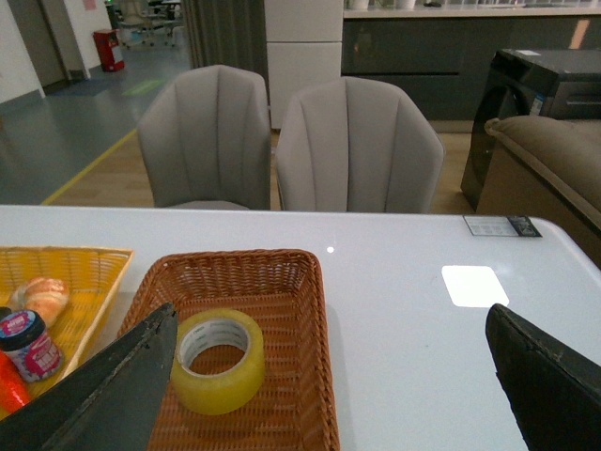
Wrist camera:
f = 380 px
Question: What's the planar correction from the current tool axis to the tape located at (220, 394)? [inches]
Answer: The gripper should go 3.6 in left and 10.4 in down.

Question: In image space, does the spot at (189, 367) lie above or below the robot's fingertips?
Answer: In the frame, the spot at (189, 367) is below the robot's fingertips.

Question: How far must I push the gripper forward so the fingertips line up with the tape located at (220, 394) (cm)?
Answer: Around 16.9 cm forward.

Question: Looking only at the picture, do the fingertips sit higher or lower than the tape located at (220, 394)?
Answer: In the picture, the fingertips appear higher than the tape located at (220, 394).

